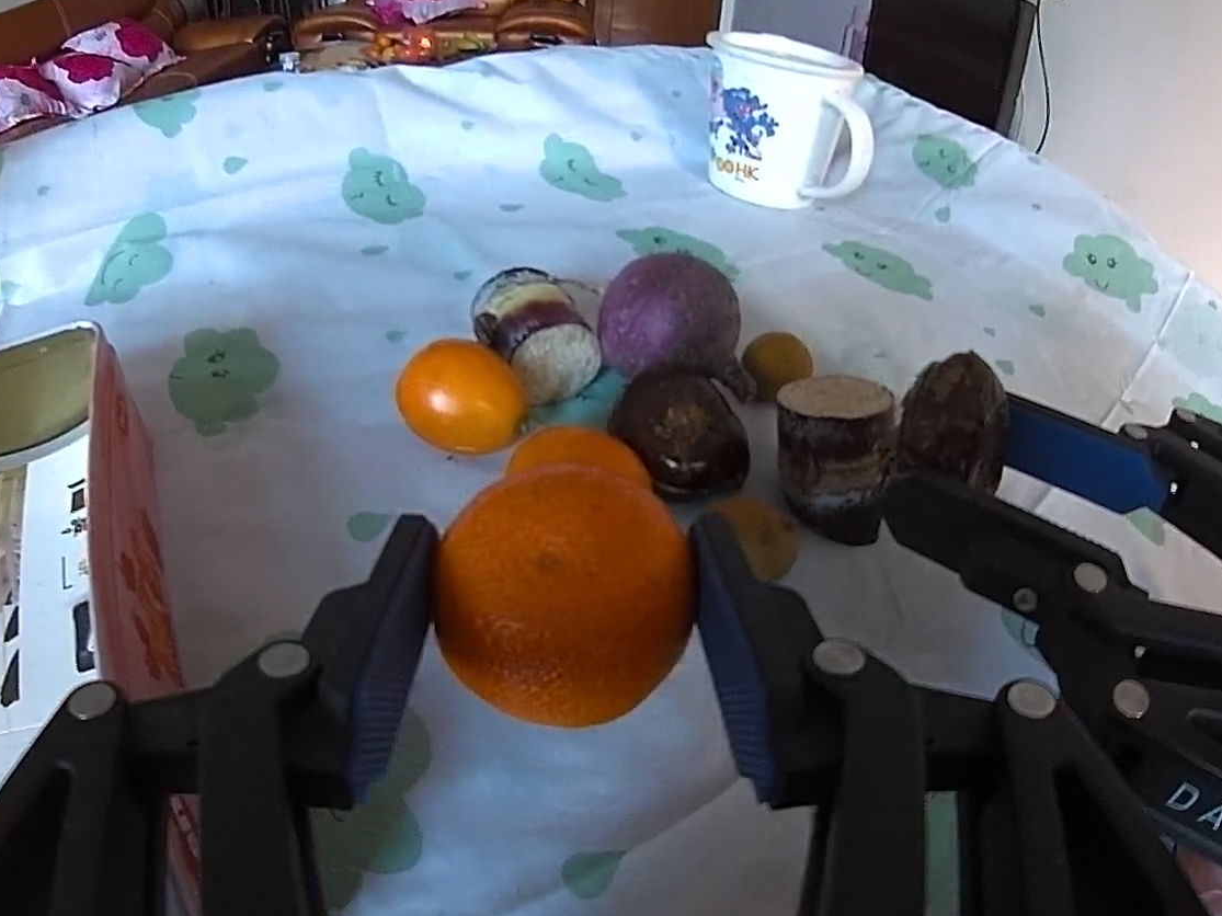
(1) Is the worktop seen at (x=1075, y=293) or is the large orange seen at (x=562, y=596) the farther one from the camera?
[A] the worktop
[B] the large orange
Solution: [A] the worktop
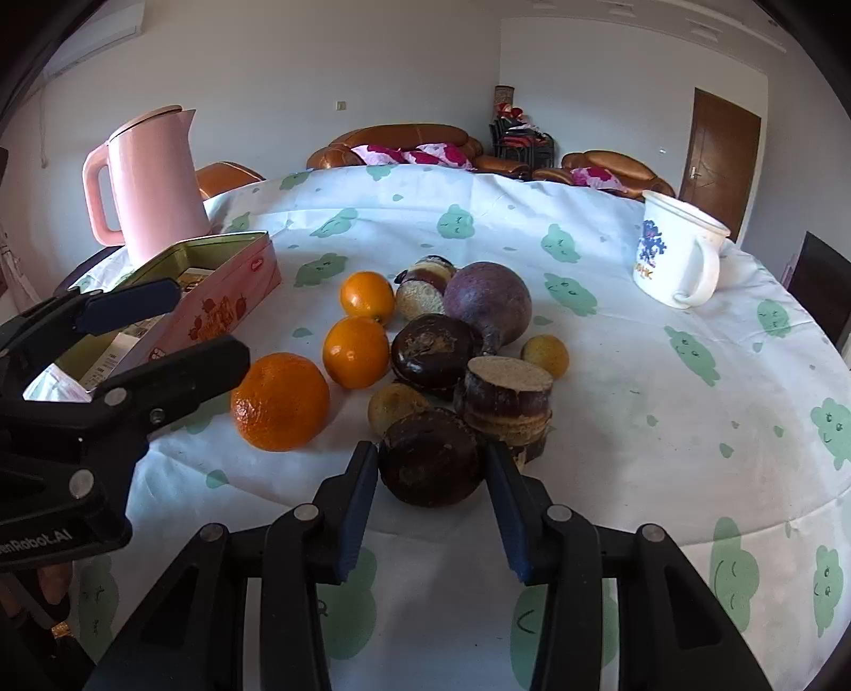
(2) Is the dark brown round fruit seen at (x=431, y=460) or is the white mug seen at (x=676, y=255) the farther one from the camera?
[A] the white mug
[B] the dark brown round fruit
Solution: [A] the white mug
